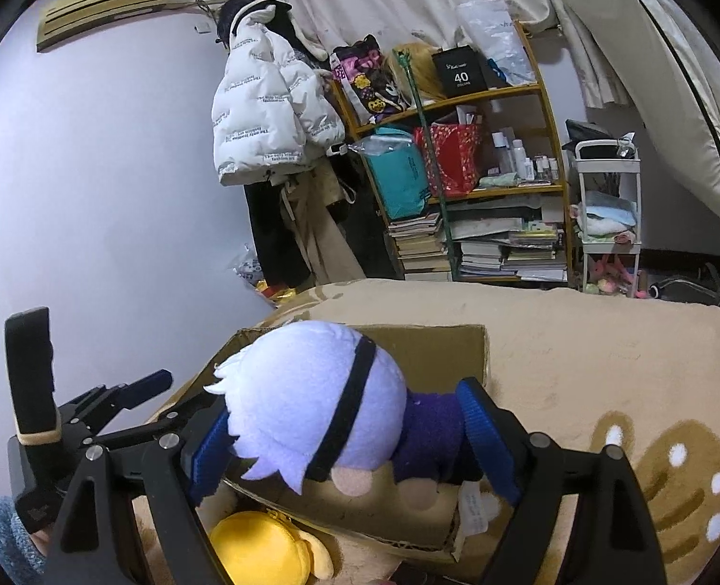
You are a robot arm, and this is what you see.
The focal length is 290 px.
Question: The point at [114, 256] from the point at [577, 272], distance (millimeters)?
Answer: ~1741 mm

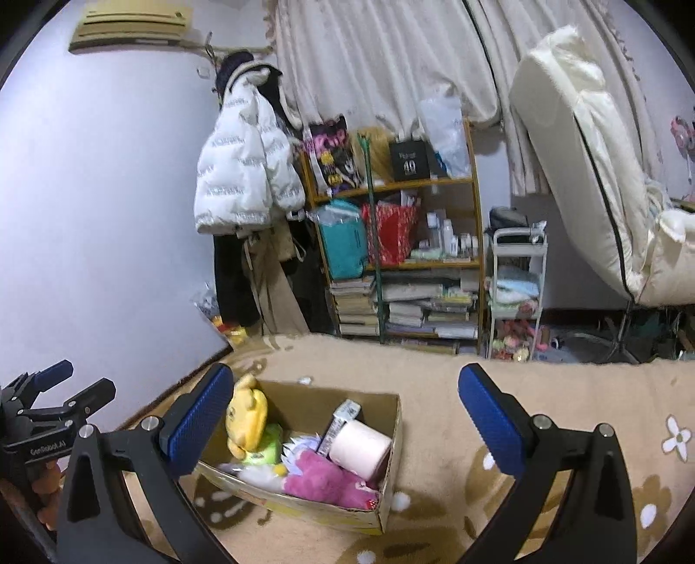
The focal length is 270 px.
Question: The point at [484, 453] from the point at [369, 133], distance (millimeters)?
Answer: ~1102 mm

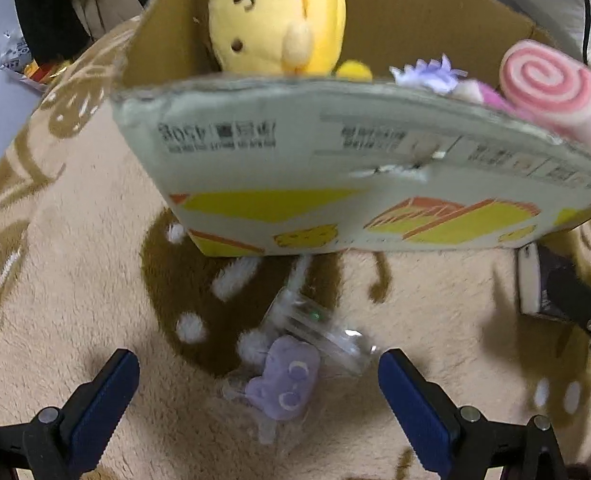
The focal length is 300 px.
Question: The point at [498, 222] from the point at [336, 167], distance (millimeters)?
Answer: ~98 mm

